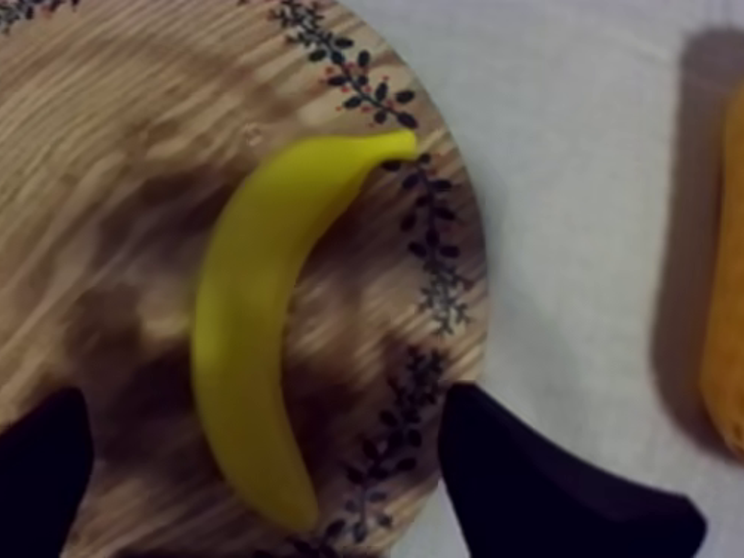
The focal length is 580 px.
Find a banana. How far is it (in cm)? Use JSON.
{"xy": [250, 334], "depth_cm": 18.4}
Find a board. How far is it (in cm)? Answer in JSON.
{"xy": [11, 223], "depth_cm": 22.1}
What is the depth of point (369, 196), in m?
0.21
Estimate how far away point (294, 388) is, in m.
0.21
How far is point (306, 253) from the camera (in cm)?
19.7
